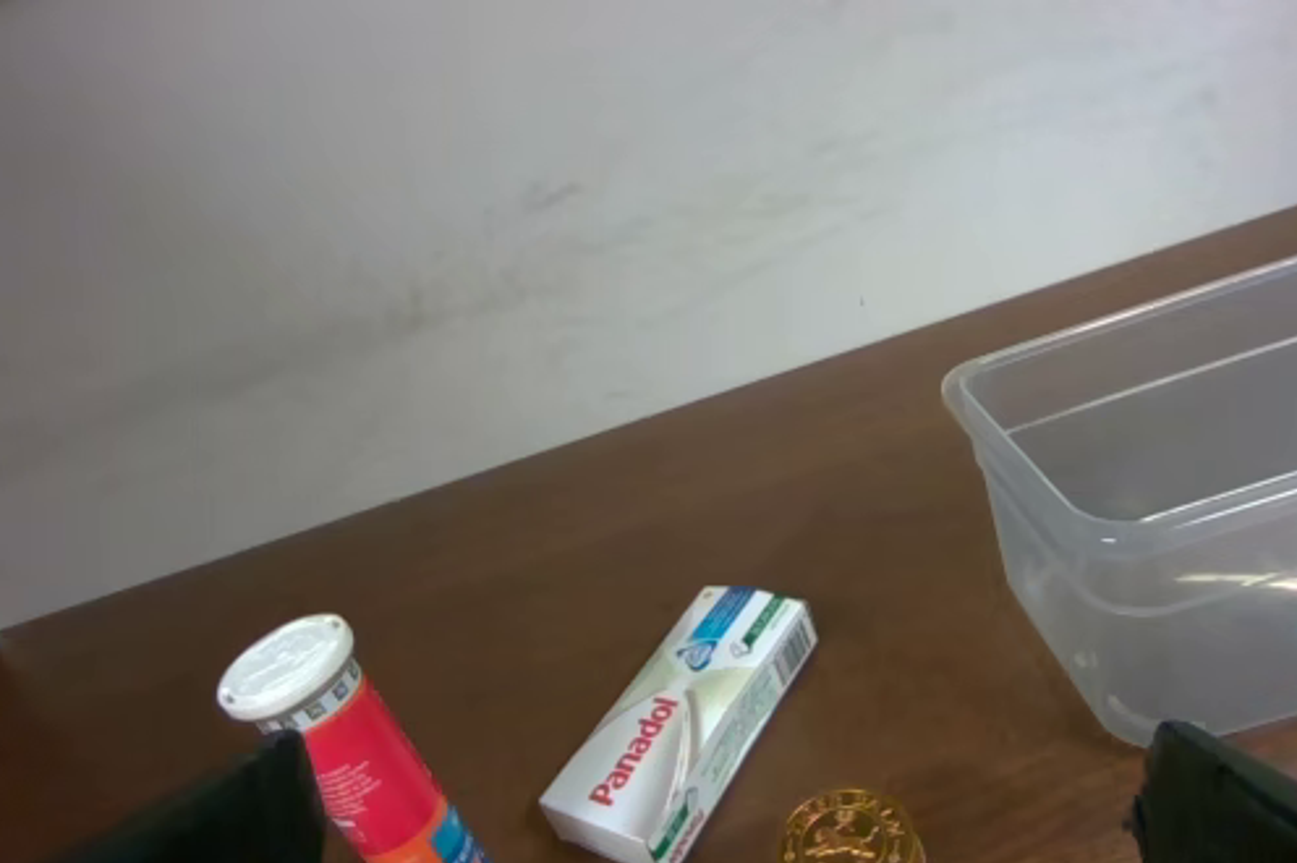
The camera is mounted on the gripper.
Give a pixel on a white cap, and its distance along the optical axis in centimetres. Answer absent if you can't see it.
column 288, row 665, 20 cm
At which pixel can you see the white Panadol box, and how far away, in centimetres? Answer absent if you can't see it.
column 678, row 728, 31 cm
